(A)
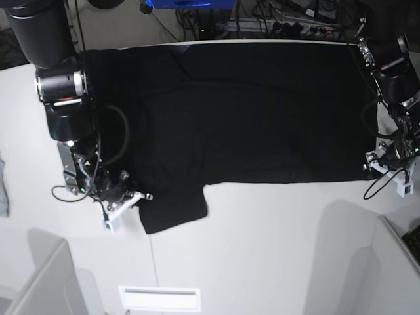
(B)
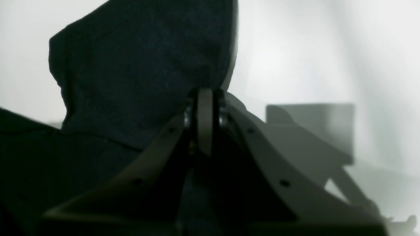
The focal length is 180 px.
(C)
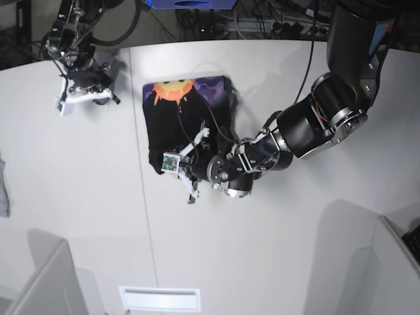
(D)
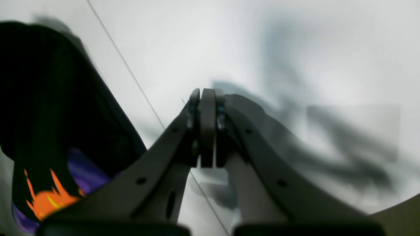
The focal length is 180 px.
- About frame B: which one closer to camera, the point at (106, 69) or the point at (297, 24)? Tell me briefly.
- the point at (297, 24)
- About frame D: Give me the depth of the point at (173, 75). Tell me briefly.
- It's roughly 138 millimeters from the lens.
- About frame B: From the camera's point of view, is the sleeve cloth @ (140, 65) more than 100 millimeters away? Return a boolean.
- true
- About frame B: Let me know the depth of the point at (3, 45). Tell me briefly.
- Roughly 240 millimeters from the viewpoint.
